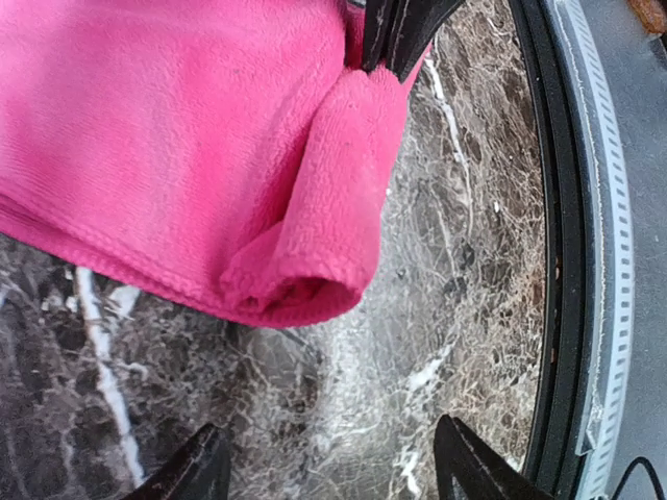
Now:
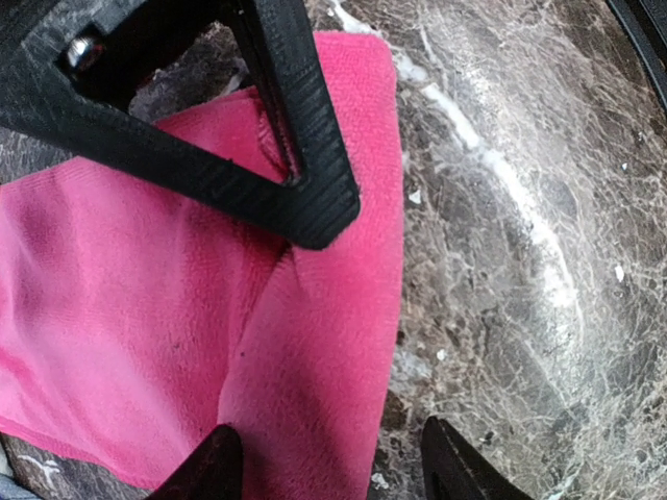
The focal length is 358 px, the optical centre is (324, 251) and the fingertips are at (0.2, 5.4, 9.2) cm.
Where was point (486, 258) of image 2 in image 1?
[428, 151]
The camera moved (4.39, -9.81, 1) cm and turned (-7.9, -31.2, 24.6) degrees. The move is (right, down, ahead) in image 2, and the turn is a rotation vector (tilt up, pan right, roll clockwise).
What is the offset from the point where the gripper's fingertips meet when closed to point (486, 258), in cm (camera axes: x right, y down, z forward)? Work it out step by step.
In image 1: (428, 151)
Lens distortion: small
Corrected for the turn = (428, 151) rotated by (7.9, 31.2, -24.6) degrees = (622, -57)
Parallax in y = -57 - 258 = -315 px
Pixels from centre = -57 - 251 = -308 px
Depth = (focal length * move down - pixels from centre * move ahead) / parallax = (358 * (-9.81) - (-308) * 1) / (-315) = (-3511.98 - (-308)) / (-315) = -3203.98 / (-315) = 10.2 cm
Right of the camera ~ 4.9 cm
Down from the camera ~ 0.2 cm
From the fingertips = (right, down, depth) - fingertips = (4.9, 0.2, 10.2) - (0.2, 5.4, 9.2) = (4.7, -5.2, 1.0) cm
If I closed now, would that point be between the fingertips? no
